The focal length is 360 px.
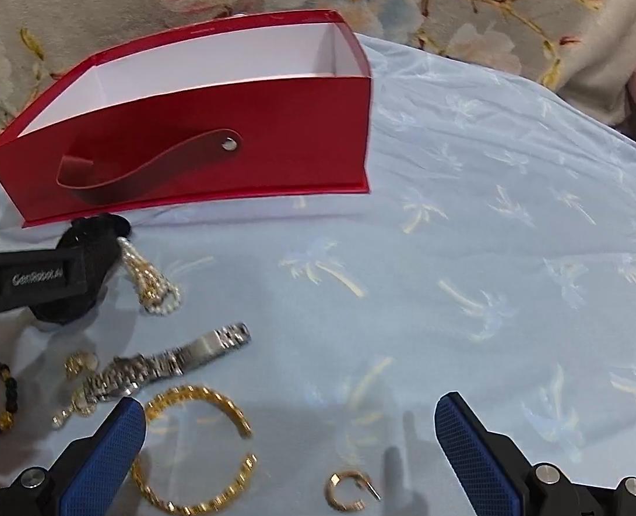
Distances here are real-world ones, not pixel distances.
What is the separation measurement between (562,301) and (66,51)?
0.65 metres

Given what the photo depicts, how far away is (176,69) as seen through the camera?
1.298ft

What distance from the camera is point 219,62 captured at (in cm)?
39.7

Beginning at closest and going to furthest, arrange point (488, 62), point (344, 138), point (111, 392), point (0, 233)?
point (111, 392) < point (344, 138) < point (0, 233) < point (488, 62)

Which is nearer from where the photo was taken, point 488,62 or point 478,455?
point 478,455

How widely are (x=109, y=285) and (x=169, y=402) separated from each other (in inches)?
3.92

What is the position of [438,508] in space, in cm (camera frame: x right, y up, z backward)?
(5.0, -9.7, -11.2)

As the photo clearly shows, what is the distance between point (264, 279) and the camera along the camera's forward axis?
0.670 ft

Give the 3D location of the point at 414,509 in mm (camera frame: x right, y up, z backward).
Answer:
(40, -96, -112)

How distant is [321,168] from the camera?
0.842 ft

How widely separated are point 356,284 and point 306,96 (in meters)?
0.12

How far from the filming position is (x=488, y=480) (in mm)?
70

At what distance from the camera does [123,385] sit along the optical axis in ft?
0.49

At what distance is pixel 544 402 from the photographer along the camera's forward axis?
144mm

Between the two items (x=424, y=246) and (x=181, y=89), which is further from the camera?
(x=181, y=89)

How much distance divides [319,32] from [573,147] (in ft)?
1.13

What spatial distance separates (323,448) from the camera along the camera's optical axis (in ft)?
0.44

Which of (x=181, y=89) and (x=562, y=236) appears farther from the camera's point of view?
(x=181, y=89)

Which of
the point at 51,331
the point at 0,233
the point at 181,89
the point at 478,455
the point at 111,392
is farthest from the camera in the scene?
the point at 181,89

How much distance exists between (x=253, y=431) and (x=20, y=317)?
0.18 meters

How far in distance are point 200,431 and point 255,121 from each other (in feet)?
0.61

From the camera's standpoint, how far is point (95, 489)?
62 mm

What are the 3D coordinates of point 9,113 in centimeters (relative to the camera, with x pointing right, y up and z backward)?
(-53.2, 28.1, -42.6)
